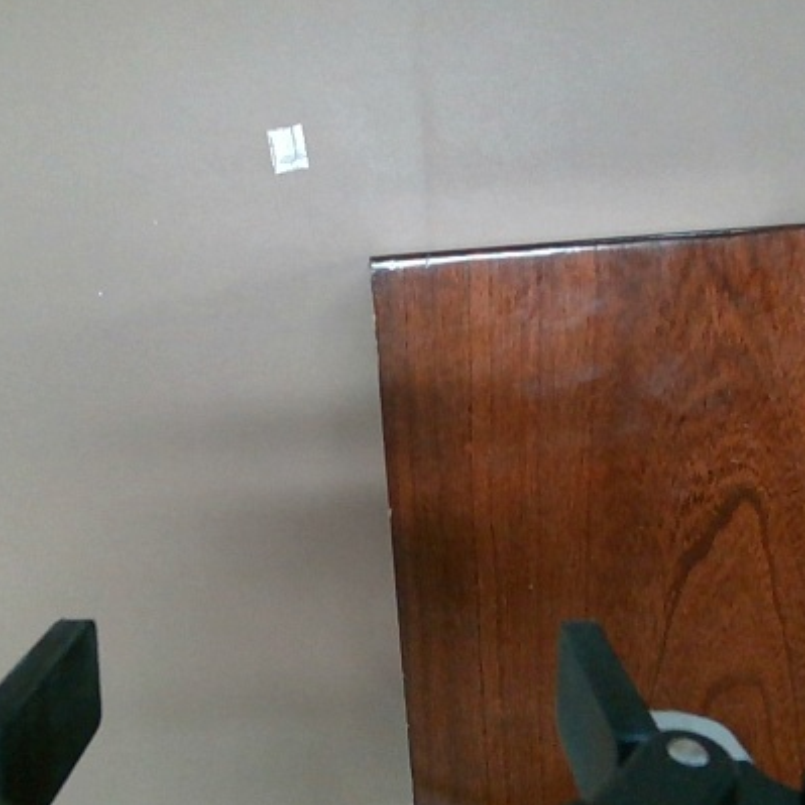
You're trying to reach the box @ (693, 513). Move left or right? Use a full sentence. To line up with the box, the gripper must shift right.
How far must the jaws travel forward to reach the level of the box in m? Use a full sentence. The approach-axis offset between the TCP and the box is 0.180 m.
